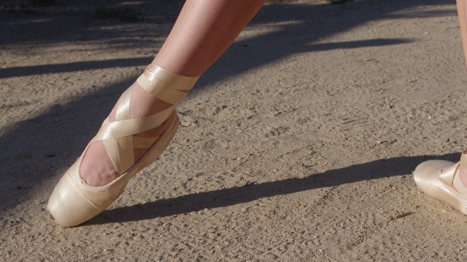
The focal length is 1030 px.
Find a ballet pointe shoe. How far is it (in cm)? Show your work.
Location: (121, 149)
Endpoints: (59, 223), (181, 76)
Apparent span = sqrt((181 - 59)**2 + (223 - 76)**2) = 191 px
Physical span ~ 26.1 cm
Distance from the camera = focal length * physical span / apparent span = 1030 * 26.1 / 191 = 140.7 cm
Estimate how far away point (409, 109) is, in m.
1.89
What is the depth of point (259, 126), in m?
1.79
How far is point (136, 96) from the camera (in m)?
1.37
